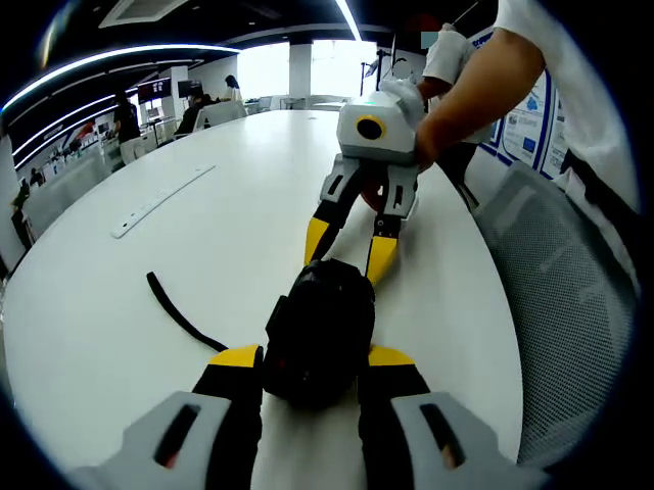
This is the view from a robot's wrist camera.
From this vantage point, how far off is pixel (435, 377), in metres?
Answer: 0.136
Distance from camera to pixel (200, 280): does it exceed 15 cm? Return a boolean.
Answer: true
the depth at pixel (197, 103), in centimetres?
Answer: 206.6
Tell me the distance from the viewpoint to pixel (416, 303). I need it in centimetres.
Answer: 19.3
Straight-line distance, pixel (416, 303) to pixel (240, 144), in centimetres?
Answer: 69.0
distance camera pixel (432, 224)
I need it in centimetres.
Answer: 30.1
